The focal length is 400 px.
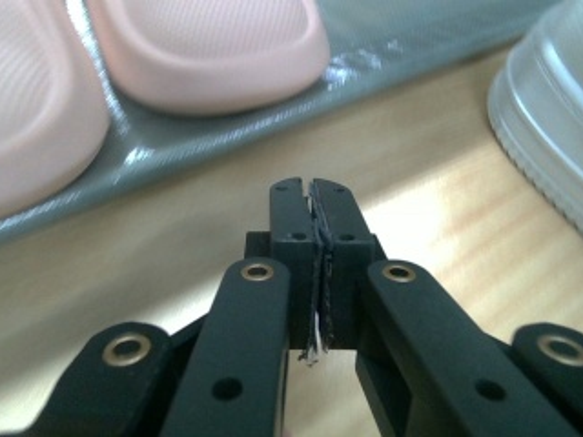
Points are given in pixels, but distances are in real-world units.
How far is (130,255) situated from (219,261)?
0.028m

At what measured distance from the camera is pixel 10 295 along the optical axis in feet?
0.367

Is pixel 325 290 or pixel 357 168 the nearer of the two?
pixel 325 290

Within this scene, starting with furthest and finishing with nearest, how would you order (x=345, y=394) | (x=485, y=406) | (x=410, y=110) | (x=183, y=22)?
(x=410, y=110)
(x=183, y=22)
(x=345, y=394)
(x=485, y=406)

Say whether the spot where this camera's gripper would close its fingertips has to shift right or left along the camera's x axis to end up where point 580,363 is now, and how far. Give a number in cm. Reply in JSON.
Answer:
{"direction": "right", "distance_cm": 3.3}

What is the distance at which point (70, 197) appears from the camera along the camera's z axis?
12.3cm

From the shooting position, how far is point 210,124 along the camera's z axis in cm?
14.6

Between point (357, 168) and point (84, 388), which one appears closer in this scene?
point (84, 388)

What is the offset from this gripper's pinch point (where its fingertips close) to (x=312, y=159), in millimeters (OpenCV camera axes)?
(2, -30, 39)

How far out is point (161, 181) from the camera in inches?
5.47

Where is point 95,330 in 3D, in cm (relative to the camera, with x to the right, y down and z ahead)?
(-5.6, 3.2, 11.1)

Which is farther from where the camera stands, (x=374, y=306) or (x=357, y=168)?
(x=357, y=168)

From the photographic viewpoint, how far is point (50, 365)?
0.104 meters

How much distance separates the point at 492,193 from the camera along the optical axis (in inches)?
6.16

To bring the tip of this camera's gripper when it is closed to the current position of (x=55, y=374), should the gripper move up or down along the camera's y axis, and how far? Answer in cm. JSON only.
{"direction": "down", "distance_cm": 3.4}

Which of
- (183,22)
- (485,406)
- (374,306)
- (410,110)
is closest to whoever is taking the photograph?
(485,406)

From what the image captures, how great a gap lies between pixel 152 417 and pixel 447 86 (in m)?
0.186

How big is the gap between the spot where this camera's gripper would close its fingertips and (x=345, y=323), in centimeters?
3.5

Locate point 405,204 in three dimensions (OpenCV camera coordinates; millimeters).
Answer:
(42, -5, 148)

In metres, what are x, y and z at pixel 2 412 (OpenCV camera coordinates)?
(-0.073, 0.049, 0.097)

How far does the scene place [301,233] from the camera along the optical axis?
0.080m

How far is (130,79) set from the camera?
0.134 metres

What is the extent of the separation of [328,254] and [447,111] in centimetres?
12.8

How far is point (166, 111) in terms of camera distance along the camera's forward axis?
13.7 cm

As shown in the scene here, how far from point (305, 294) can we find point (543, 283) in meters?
0.103

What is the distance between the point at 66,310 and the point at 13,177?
0.131 ft

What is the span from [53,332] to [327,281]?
0.082m
